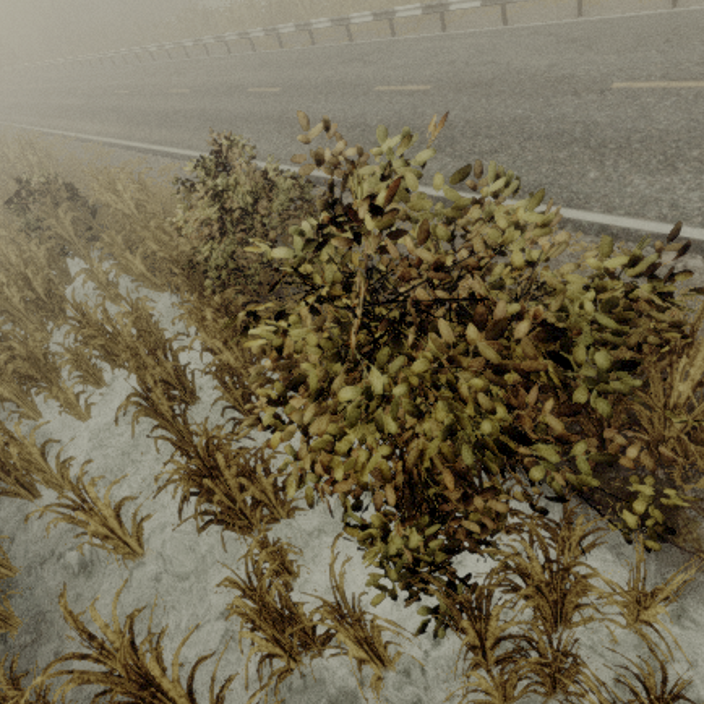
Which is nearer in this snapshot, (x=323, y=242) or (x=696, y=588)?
(x=323, y=242)

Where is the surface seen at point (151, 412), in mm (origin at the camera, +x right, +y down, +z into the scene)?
(-2615, 776, 6501)

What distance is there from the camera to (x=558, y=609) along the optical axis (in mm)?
4437

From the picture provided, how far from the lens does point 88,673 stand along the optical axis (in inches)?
164

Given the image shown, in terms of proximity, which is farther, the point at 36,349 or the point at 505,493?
the point at 36,349

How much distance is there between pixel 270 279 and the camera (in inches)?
349

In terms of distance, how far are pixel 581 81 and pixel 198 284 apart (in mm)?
8235

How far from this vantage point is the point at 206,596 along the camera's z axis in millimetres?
5823

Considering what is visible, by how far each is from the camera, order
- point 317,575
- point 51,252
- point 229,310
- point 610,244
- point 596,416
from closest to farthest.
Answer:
point 610,244
point 596,416
point 317,575
point 229,310
point 51,252

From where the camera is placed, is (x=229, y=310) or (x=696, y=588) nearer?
(x=696, y=588)

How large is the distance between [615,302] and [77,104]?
29.9 m

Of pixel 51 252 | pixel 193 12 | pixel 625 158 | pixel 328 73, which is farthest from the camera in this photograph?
pixel 193 12

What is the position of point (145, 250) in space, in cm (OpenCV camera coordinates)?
(-450, -220, 1071)

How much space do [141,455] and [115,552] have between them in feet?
6.78

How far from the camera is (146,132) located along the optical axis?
17.7 m

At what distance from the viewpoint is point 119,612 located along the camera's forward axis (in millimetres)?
5921

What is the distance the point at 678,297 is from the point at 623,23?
8.74m

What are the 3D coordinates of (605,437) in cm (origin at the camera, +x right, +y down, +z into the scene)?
(216, 72, 478)

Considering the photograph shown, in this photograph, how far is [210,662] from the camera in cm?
532

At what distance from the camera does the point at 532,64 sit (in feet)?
37.9

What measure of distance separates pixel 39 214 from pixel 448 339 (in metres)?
12.2

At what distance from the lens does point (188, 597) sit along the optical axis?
5861 millimetres

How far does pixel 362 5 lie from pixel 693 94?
13.5 metres
